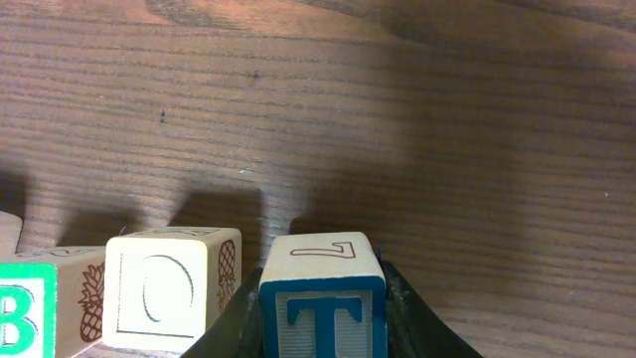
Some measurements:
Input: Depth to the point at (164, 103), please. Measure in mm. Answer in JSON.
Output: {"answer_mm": 122}
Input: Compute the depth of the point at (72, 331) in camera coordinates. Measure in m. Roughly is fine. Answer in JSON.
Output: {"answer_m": 0.09}
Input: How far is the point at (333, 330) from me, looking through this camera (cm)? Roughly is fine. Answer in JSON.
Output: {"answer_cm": 8}
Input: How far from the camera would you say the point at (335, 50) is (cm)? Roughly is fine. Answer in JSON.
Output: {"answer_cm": 12}
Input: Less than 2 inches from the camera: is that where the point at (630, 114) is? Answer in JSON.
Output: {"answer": false}
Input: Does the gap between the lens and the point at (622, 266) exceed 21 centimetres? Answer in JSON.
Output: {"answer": false}
